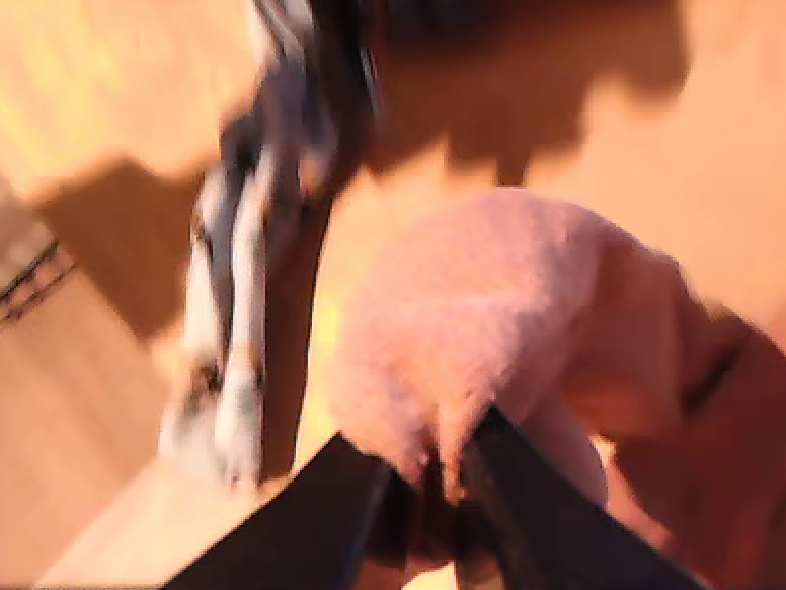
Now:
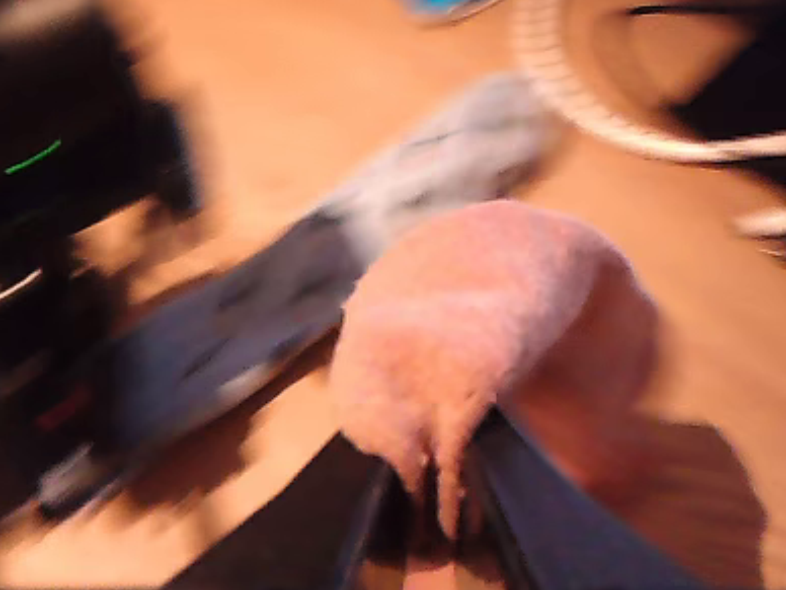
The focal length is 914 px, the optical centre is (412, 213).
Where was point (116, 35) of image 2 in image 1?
out of view
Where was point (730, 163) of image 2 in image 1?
out of view
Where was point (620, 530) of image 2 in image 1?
on the gripper
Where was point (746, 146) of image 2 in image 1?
out of view
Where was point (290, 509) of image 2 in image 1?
on the gripper
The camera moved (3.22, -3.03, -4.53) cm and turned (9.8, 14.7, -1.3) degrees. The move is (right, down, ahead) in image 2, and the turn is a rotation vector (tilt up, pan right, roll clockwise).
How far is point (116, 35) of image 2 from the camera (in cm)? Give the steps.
Same point in image 1: out of view, so can't triangulate
Depth ≈ 27.3 cm
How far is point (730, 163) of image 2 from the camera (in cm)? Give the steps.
Same point in image 1: out of view, so can't triangulate
Depth ≈ 50.8 cm
